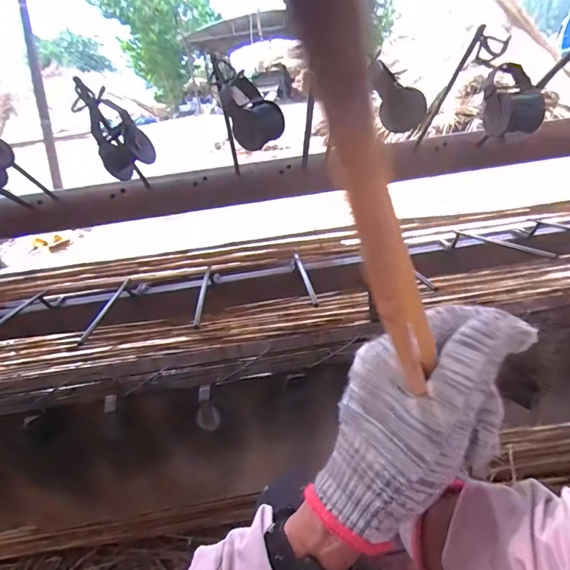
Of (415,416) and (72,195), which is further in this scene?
(72,195)

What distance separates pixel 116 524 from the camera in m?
1.25

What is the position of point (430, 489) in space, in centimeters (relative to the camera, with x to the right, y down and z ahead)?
(6.9, 9.6, 19.4)

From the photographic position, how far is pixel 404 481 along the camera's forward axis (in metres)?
0.19

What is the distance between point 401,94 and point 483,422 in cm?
37.1

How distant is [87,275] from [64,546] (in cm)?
93.1

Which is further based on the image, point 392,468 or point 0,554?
point 0,554

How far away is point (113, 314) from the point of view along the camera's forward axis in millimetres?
939

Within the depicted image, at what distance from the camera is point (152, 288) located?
82.3 cm

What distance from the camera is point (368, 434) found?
206 millimetres

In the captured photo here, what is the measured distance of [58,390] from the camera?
71.5cm

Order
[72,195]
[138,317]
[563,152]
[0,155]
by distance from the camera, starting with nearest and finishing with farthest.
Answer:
[0,155] → [72,195] → [563,152] → [138,317]

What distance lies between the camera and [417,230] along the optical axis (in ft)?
2.76

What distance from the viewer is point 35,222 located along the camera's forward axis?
2.325ft

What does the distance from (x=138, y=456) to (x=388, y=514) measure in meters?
0.85

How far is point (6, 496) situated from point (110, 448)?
0.28 meters

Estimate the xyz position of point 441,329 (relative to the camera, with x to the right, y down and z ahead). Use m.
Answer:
(0.082, 0.023, 0.214)

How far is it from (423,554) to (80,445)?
0.82m

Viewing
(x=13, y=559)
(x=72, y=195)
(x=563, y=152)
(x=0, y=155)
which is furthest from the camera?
(x=13, y=559)

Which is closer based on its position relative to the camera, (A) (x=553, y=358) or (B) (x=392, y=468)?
(B) (x=392, y=468)

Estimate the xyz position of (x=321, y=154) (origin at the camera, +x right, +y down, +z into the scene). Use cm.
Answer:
(6.3, -22.0, 69.4)

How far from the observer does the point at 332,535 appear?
8.13 inches

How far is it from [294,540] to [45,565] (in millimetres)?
1392
